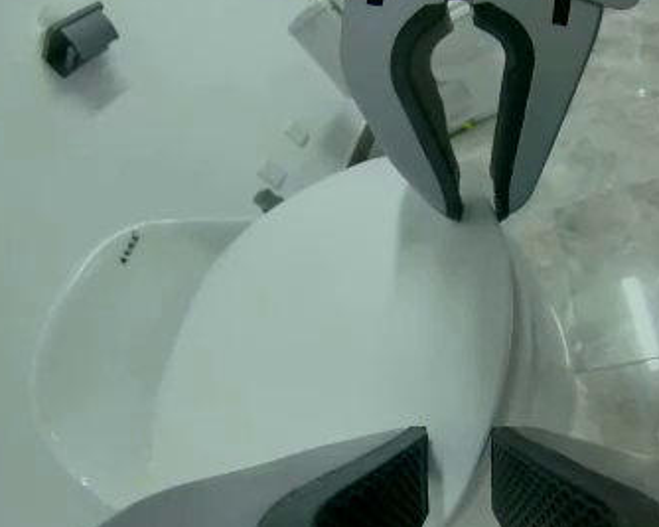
I want to know how far point [210, 271] is from the camera. (Unit: centimeters) Reply in plain English. About 45.4 cm.
Is point [314, 44] nearer the camera than point [543, 220] is? no
What's the z-distance of point [632, 109] from the camera in centimeters? Reply in plain English. I'd say 52.2 cm.
Camera distance of point [650, 152] in centimeters? Reply in plain English. It's about 42.8 cm away.
I need to know which of point [559, 224] and point [450, 107] is farther from the camera. Reply in plain English. It would be point [450, 107].
